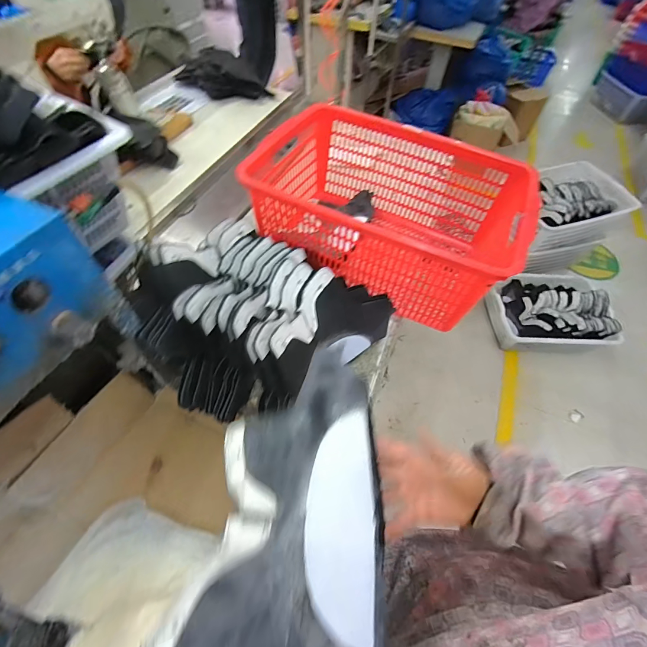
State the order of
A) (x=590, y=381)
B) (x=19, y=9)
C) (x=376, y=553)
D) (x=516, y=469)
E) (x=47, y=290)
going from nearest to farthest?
(x=376, y=553)
(x=516, y=469)
(x=47, y=290)
(x=19, y=9)
(x=590, y=381)

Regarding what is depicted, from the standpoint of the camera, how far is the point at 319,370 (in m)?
0.41

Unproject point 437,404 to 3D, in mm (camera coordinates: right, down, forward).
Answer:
(490, 346, 1412)

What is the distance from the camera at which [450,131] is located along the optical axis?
2175 mm

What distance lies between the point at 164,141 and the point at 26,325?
840 mm

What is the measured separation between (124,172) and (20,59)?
0.930 feet

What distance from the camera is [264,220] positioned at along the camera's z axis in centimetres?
71.0

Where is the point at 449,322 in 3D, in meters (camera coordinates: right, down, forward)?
(0.270, -0.002, 0.710)

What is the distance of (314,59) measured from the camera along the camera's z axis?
4.322 ft

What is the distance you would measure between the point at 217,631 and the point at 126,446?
46.6 cm

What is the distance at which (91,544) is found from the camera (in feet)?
1.79

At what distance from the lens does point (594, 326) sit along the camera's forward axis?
1435 millimetres

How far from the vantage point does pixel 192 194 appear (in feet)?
3.21

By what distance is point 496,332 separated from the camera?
154.1 cm

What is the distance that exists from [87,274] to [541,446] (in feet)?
5.24

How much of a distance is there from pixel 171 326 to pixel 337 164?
2.183 ft

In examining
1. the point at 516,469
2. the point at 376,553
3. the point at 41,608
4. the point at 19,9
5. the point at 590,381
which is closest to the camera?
the point at 376,553

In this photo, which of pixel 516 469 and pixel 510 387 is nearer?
pixel 516 469

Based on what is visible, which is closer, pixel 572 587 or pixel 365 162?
pixel 572 587

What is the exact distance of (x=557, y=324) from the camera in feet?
4.73

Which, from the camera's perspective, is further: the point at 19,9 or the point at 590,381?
the point at 590,381

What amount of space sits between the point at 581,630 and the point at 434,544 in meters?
0.35

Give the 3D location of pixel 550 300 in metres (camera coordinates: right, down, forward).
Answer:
(1.052, -0.105, 1.526)
